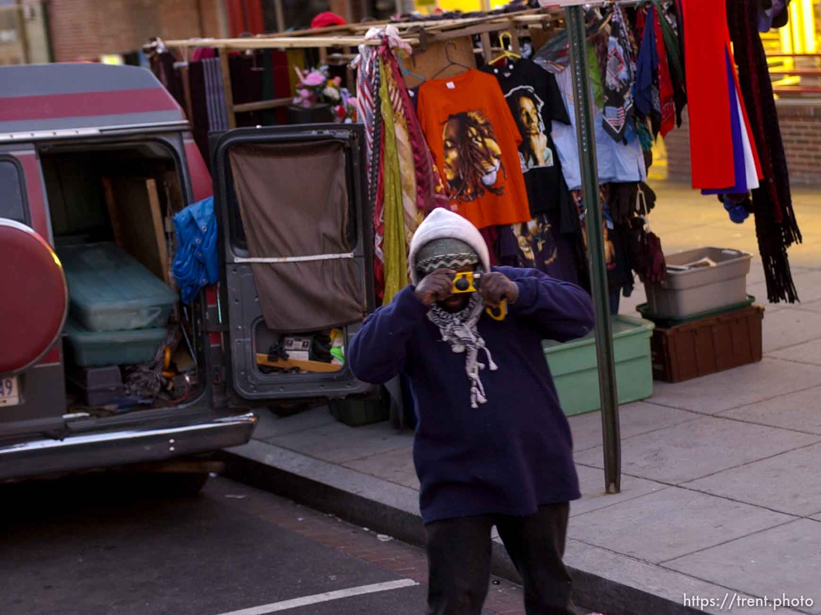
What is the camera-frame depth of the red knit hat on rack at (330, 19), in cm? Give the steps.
Edge pixels: (309, 24), (345, 19)
Actual size across the line of sight: about 30.1 cm
Size in the image = sqrt((345 - 309)^2 + (24 - 19)^2) = 36 px
Focal length: about 2510 px
Distance from the camera = focal length * actual size / size in the image = 2510 * 30.1 / 36 = 2098.6 cm
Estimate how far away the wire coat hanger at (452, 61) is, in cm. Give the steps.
Edge pixels: (434, 76), (470, 41)
Actual size across the line of sight: about 30.8 cm
Size in the image = sqrt((470 - 434)^2 + (76 - 41)^2) = 50 px
Distance from the camera = focal length * actual size / size in the image = 2510 * 30.8 / 50 = 1546.2 cm
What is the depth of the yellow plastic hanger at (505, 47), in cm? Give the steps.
Edge pixels: (487, 63), (518, 38)
Actual size across the line of sight: about 24.8 cm
Size in the image = sqrt((518 - 487)^2 + (63 - 38)^2) = 40 px
Distance from the camera = focal length * actual size / size in the image = 2510 * 24.8 / 40 = 1556.2 cm
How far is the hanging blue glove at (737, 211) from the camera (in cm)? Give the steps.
Edge pixels: (719, 200), (750, 200)
Actual size across the line of sight: about 19.1 cm
Size in the image = 750 - 719 = 31 px
Distance from the camera = focal length * actual size / size in the image = 2510 * 19.1 / 31 = 1546.5 cm
